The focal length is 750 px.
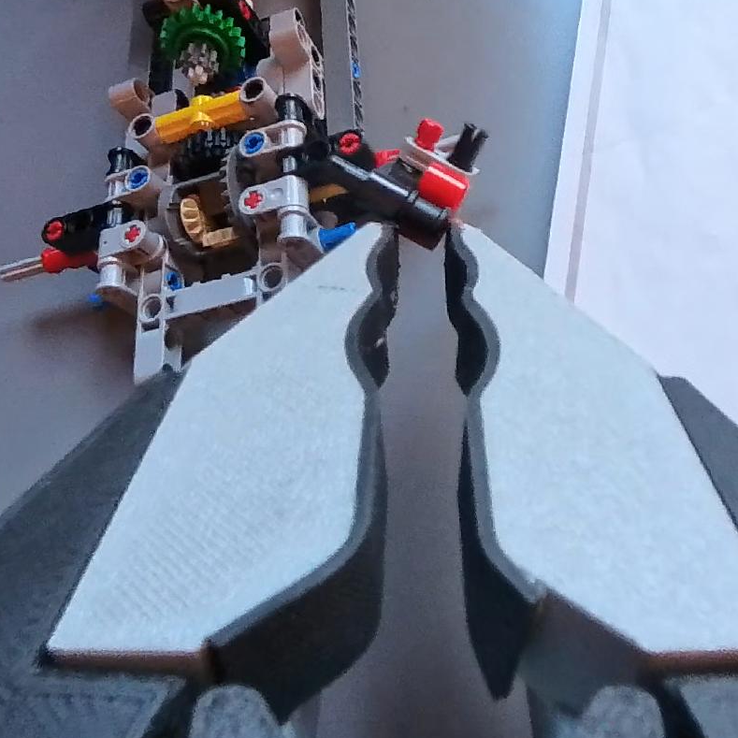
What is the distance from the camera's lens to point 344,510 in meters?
0.079

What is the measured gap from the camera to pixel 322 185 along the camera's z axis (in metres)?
0.171

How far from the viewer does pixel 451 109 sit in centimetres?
18.9

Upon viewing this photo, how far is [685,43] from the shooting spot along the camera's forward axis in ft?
0.545

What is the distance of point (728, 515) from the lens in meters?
0.076

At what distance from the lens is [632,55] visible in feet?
0.561

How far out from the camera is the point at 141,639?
69 mm
